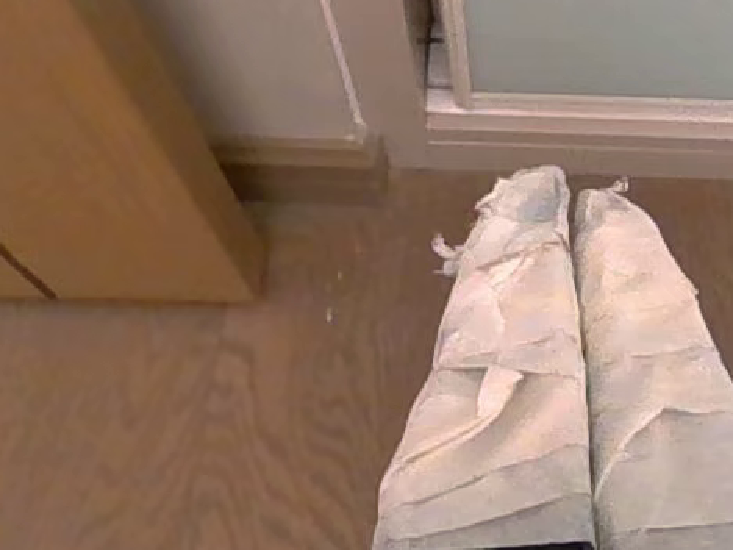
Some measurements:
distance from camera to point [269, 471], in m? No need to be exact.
0.71 metres.
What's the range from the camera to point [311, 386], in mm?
733 millimetres.
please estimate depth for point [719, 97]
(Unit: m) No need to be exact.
0.70 metres.
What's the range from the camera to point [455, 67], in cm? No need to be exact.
70 centimetres.
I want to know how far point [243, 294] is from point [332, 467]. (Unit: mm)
138 millimetres.
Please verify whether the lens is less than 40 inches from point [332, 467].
Yes.
